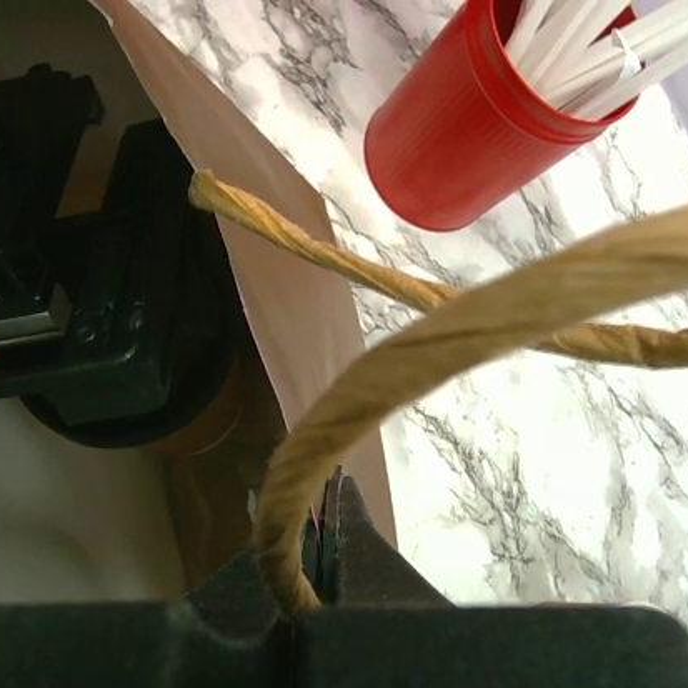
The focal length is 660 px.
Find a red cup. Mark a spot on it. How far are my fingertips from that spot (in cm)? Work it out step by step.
Where the fingertips would meet: at (329, 489), depth ≈ 14.9 cm
Red cup: at (463, 134), depth ≈ 37.1 cm
Ahead = object depth - fingertip depth = 37.1 - 14.9 = 22.2 cm
Right of the fingertips ≈ 6.8 cm
Down from the fingertips ≈ -17.3 cm
Distance = √(ahead² + right² + down²) = √(22.2² + 6.8² + (-17.3)²) = 29.0 cm
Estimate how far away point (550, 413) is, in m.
0.49
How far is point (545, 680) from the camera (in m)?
0.03
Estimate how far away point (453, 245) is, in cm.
47.9
